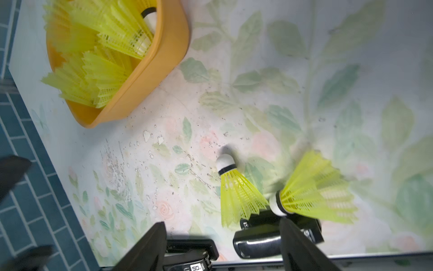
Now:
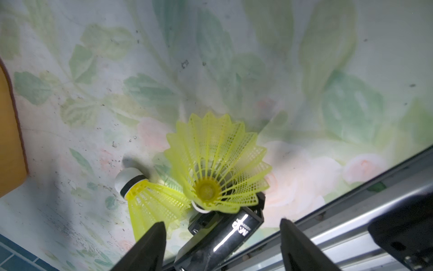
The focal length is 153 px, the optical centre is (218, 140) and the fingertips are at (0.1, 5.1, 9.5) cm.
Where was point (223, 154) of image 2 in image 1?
[313, 183]
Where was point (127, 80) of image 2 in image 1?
[273, 106]
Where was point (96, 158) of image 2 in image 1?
[202, 134]
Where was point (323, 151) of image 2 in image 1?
[384, 217]
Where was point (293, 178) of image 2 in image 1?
[351, 223]
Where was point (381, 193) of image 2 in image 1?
[403, 267]
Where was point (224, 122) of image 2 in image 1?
[325, 164]
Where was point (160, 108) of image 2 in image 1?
[283, 132]
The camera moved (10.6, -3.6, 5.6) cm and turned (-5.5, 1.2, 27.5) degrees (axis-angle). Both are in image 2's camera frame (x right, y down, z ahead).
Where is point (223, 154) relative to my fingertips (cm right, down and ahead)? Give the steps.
In image 1: (313, 183)
Lens distortion: small
Without the rotation = (313, 183) rotated by (5.5, -1.2, -27.5) degrees = (313, 121)
Parallax in x = 313 - 223 = 90 px
Pixels from centre = 313 - 218 = 95 px
Depth = (focal length · move right - pixels from centre · move ahead) / parallax = (153 · 10.6 - 95 · 5.6) / 90 = (1621.8 - 532) / 90 = 1089.8 / 90 = 12.1 cm
Right of the camera = (x - centre x) · depth / focal length = (223 - 218) · 12.1 / 153 = 0.4 cm
Down from the camera = (y - centre y) · depth / focal length = (154 - 140) · 12.1 / 153 = 1.1 cm
From the fingertips = (right, down, depth) - fingertips = (0.4, 1.1, 12.1) - (0.1, 5.1, 9.5) = (0.3, -4.0, 2.6) cm
If I closed now, would that point be between the fingertips? no
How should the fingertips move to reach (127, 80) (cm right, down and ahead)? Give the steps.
In image 1: (273, 106)
Lens distortion: small
Without the rotation = (273, 106) rotated by (5.5, -1.2, -27.5) degrees = (245, 69)
Parallax in x = 245 - 127 = 118 px
Pixels from centre = 245 - 218 = 27 px
Depth = (focal length · move right - pixels from centre · move ahead) / parallax = (153 · 10.6 - 27 · 5.6) / 118 = (1621.8 - 151.2) / 118 = 1470.6 / 118 = 12.5 cm
Right of the camera ≈ -7.4 cm
Down from the camera ≈ -4.6 cm
From the fingertips = (right, down, depth) - fingertips = (-7.4, -4.6, 12.5) - (0.1, 5.1, 9.5) = (-7.5, -9.7, 3.0) cm
If I closed now, would that point be between the fingertips? no
